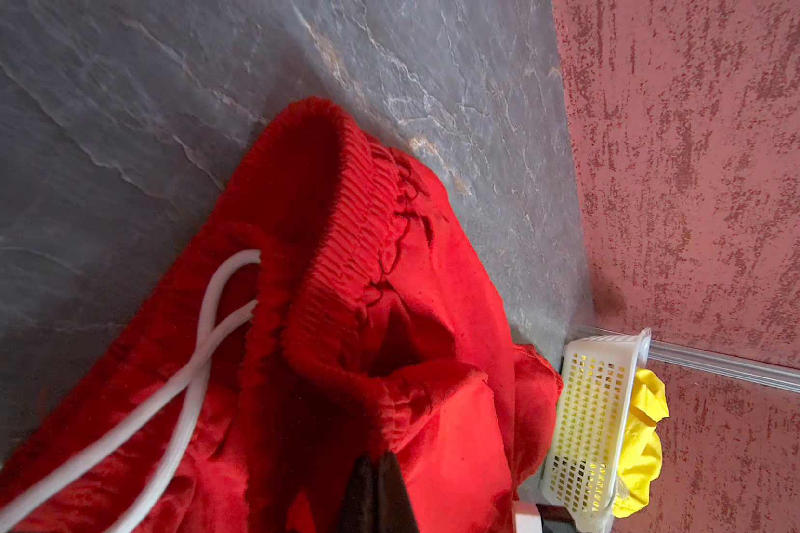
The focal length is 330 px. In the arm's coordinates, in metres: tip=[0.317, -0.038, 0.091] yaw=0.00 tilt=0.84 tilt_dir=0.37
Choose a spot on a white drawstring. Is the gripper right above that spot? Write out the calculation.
White drawstring: at (195, 381)
Where the gripper would land: (241, 379)
Offset right in the picture ≈ -0.026 m
Offset up in the picture ≈ 0.016 m
Picture right, in the arm's axes = (cos(yaw), sin(yaw)) = (cos(0.00), sin(0.00)) = (1.000, 0.000)
Picture up, in the arm's axes = (-sin(yaw), cos(yaw)) = (0.000, 1.000)
Move = offset right × picture right + offset up × picture up = -0.026 × (1.000, 0.000) + 0.016 × (0.000, 1.000) = (-0.026, 0.016) m
New position = tip + move = (0.317, -0.038) + (-0.026, 0.016) = (0.291, -0.022) m
Length of the move = √((-0.026)² + 0.016²) = 0.031 m
Lined up (within 0.02 m)? 0.031 ≥ 0.02, so no
